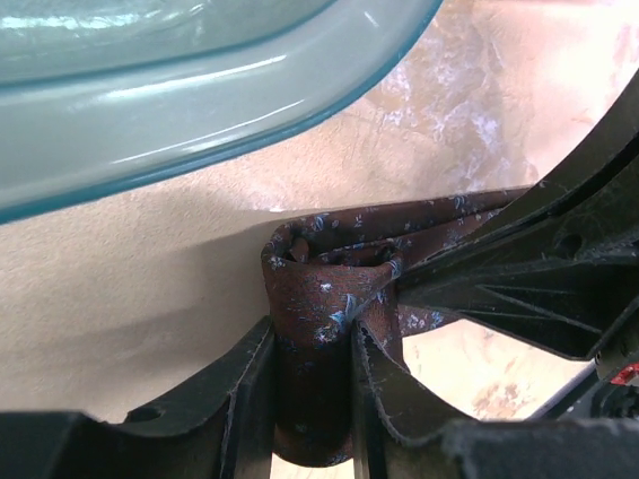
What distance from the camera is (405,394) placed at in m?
0.082

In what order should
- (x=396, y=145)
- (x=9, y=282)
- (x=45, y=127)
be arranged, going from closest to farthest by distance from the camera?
(x=45, y=127)
(x=9, y=282)
(x=396, y=145)

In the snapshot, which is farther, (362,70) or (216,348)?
(216,348)

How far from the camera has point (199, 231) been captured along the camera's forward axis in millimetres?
156

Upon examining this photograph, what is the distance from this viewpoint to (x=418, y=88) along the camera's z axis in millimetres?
201

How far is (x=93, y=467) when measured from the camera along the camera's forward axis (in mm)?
38

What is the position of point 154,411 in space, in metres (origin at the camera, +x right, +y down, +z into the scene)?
(-0.028, 0.029, 0.074)

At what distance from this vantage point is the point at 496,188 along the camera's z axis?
0.830ft

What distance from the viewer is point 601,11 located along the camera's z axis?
27.9cm

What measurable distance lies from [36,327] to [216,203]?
0.066 metres

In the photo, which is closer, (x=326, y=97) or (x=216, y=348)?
(x=326, y=97)

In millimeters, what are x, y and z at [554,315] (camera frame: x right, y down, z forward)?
(87, 28, 158)

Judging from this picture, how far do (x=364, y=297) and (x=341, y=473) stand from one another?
147mm

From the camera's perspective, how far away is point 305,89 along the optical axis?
7.8 centimetres

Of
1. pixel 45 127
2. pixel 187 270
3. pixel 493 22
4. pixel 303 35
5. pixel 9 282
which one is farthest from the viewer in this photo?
pixel 493 22

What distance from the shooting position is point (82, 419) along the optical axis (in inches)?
1.46

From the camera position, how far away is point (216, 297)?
16.5cm

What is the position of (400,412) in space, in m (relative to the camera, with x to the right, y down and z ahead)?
(0.014, 0.029, 0.072)

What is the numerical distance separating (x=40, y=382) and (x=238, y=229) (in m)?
0.079

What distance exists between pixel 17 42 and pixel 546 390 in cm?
41.0

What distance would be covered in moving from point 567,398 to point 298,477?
0.996 ft

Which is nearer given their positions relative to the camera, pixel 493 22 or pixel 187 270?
pixel 187 270

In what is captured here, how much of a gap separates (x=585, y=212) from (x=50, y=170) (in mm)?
136
